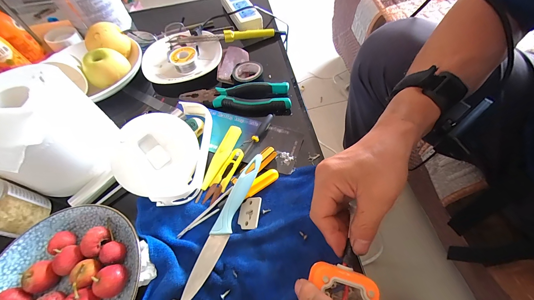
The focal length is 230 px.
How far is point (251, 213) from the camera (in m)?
0.295
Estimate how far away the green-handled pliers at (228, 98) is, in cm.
41.1
